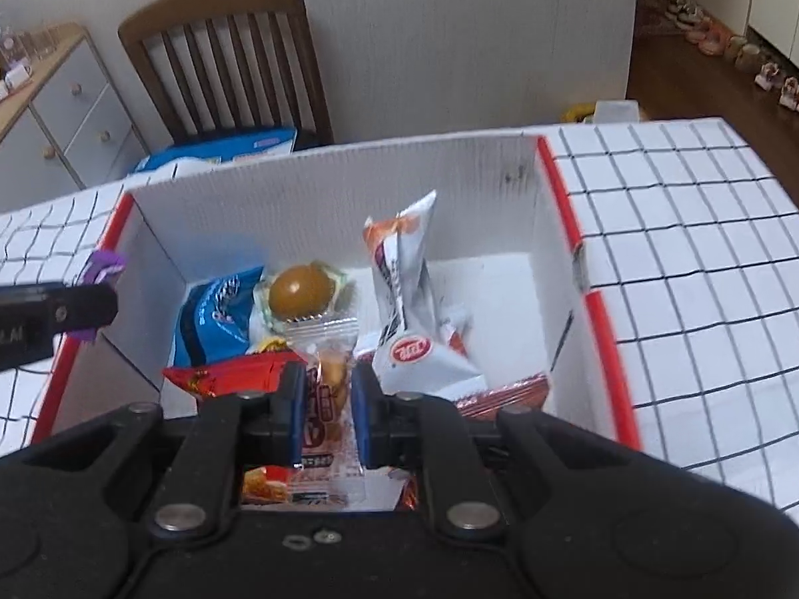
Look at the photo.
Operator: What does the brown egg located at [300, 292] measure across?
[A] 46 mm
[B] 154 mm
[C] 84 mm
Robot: A
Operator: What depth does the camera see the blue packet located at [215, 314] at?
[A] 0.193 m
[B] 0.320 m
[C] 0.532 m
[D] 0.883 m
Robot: B
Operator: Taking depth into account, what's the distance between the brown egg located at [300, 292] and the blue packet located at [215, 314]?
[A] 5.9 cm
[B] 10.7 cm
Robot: A
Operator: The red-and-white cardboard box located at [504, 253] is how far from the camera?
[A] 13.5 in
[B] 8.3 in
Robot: A
